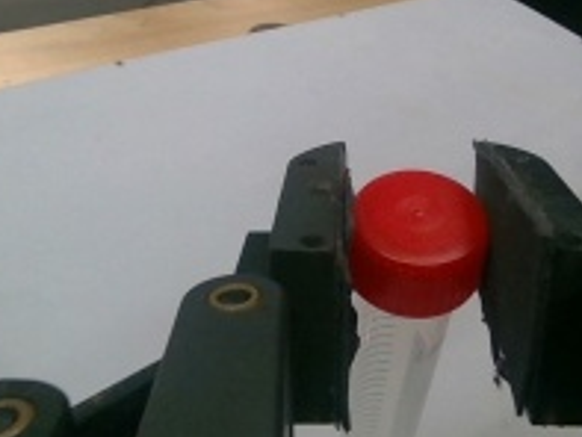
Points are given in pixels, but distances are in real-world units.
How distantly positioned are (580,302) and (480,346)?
238 millimetres

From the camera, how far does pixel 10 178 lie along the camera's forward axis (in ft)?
1.138

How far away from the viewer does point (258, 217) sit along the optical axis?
348 millimetres

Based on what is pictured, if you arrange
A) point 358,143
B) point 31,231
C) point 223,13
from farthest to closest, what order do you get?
1. point 223,13
2. point 358,143
3. point 31,231

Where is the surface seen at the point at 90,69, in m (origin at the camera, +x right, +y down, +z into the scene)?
(-0.131, -0.098, 0.429)

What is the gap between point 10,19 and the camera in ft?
5.773

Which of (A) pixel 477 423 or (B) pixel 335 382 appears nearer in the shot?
(B) pixel 335 382

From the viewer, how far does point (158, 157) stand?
1.224ft

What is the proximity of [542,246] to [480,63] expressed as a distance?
472 millimetres

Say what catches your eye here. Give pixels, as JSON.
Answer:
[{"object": "red-capped tube", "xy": [409, 323]}]

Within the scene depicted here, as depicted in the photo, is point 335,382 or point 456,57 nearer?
point 335,382

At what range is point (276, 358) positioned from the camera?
63 mm

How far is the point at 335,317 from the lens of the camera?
0.264ft

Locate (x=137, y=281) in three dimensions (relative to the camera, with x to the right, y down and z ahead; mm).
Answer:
(-70, 29, 307)

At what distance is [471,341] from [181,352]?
263 millimetres

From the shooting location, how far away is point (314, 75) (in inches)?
18.17

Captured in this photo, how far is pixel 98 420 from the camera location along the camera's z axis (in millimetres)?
71

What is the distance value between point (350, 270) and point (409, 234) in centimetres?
1.0
